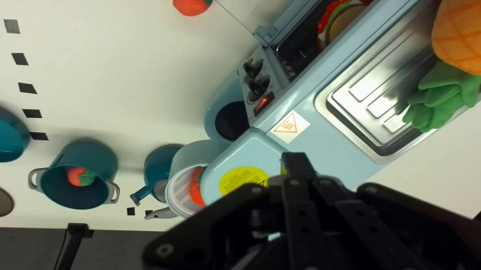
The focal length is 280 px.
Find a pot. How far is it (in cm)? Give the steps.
Position in the image: (90, 155)
Edge pixels: (74, 208), (80, 138)
Size in pixels = sqrt((80 - 74)^2 + (208 - 138)^2) = 70 px
Actual size: about 13.6 cm
Depth = focal length * actual size / size in pixels = 280 * 13.6 / 70 = 54.4 cm
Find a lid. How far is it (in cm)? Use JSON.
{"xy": [259, 149], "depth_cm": 31.1}
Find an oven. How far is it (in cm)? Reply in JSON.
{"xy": [331, 154], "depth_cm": 33.3}
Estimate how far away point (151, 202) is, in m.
0.66
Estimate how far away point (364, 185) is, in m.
0.12
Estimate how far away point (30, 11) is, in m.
0.40
